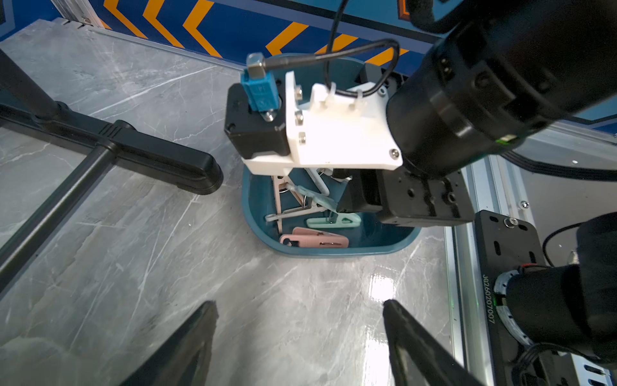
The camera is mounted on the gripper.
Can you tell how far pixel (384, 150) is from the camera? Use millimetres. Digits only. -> 123
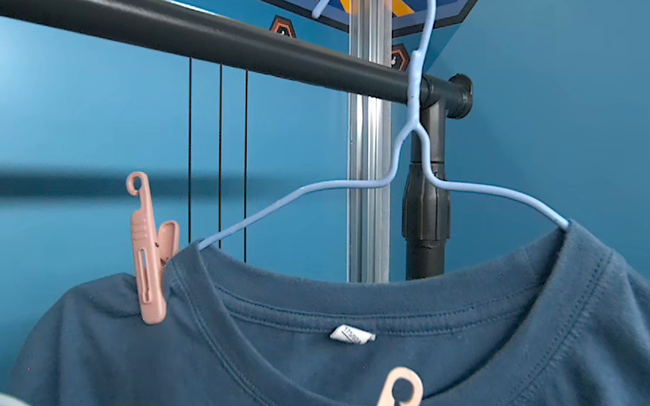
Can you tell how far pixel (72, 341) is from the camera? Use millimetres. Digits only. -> 280
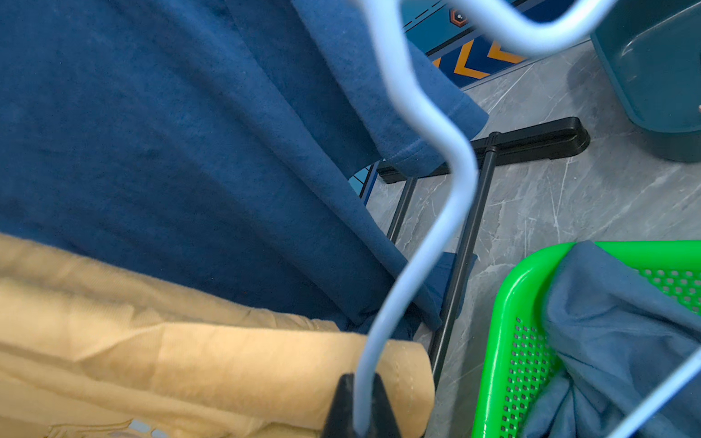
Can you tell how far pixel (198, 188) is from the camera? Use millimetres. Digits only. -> 259
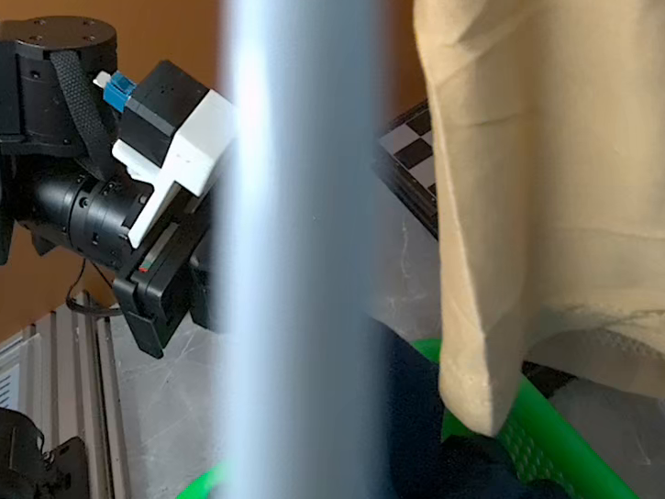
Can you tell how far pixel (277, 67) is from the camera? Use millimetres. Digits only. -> 71
